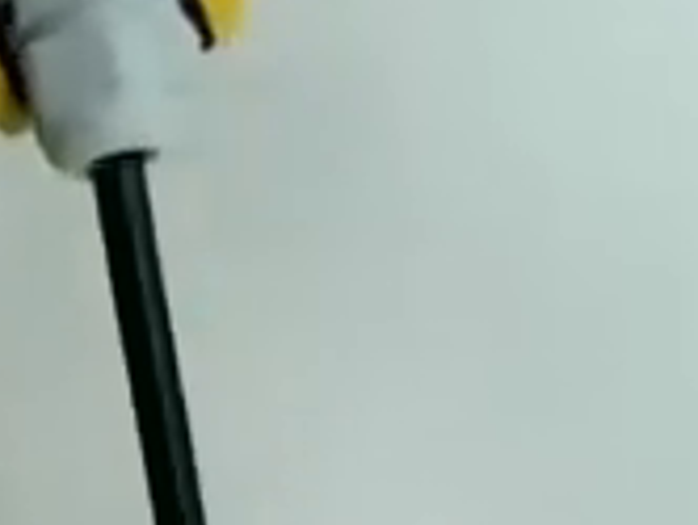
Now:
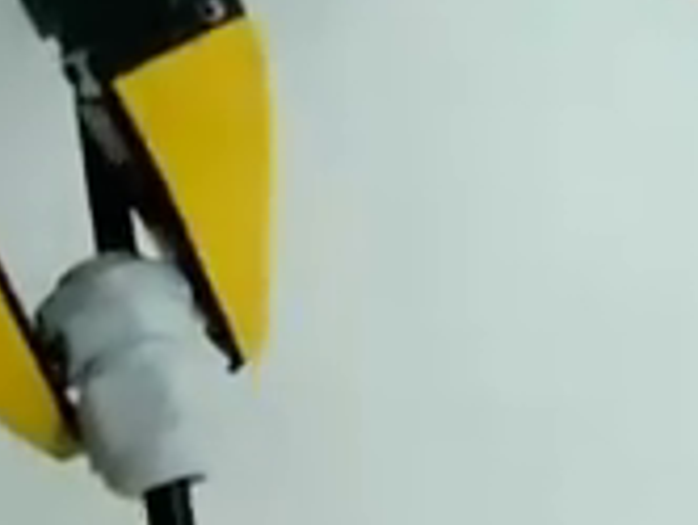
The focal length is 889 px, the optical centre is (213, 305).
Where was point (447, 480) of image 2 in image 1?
[558, 162]
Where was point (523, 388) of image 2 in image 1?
[631, 75]
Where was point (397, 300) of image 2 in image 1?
out of view
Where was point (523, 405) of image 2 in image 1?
[632, 92]
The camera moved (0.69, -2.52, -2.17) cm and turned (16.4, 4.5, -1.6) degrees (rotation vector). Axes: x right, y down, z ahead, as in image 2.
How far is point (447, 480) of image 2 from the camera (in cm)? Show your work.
Same point in image 1: (558, 162)
Lens distortion: too large to triangulate
Depth by eye ~ 29.1 cm
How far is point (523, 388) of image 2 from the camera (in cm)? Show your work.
Same point in image 1: (631, 75)
Lens distortion: too large to triangulate
Depth by eye ~ 33.1 cm
